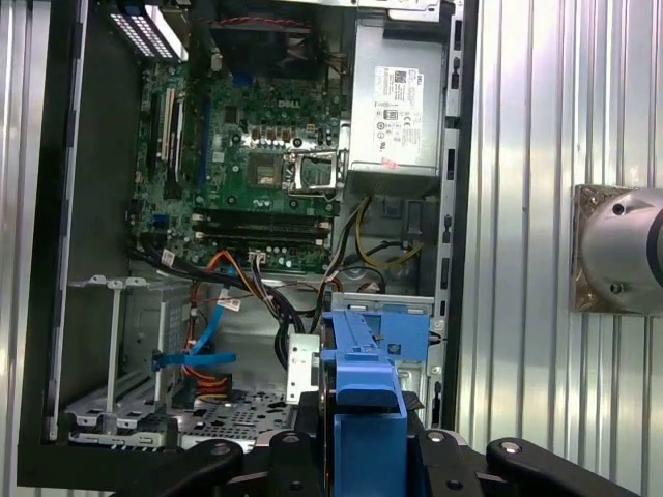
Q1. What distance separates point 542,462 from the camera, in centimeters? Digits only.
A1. 10.3

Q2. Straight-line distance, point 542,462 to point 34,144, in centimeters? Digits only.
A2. 62.3

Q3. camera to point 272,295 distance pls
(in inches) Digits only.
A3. 17.3

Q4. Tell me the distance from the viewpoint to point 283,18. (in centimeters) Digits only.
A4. 35.8

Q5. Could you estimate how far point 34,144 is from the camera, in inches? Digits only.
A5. 20.3

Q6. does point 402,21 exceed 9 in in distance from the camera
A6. Yes

